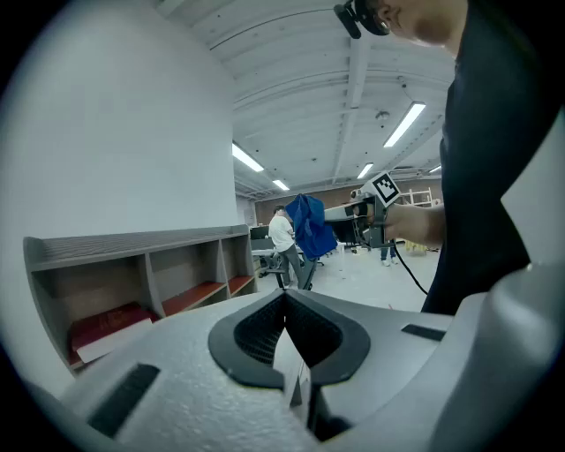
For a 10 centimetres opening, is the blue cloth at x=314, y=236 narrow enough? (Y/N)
Y

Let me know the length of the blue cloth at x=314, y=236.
About 13.0 centimetres, I think.

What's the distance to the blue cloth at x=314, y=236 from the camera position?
About 25.5 centimetres from the camera.

